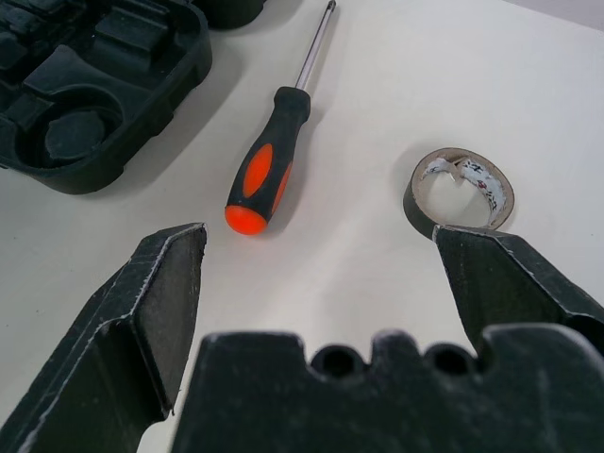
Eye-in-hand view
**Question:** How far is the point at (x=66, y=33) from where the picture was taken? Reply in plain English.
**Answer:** 0.240 m or so.

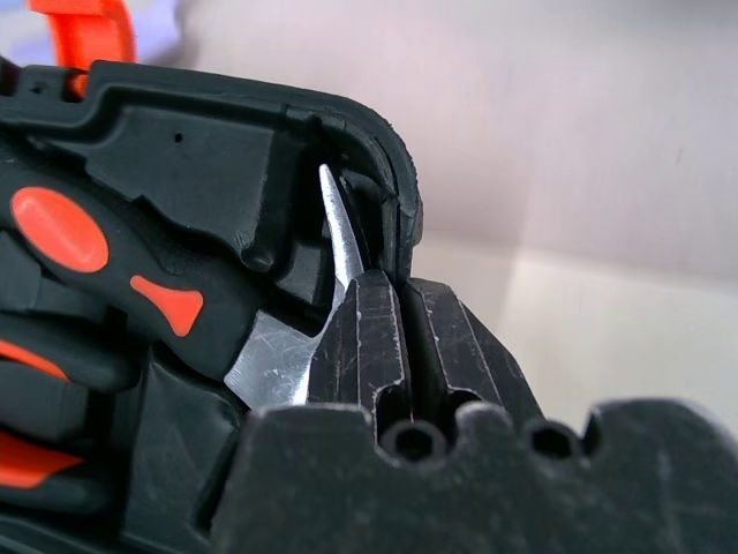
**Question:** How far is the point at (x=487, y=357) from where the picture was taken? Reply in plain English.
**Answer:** 0.072 m or so.

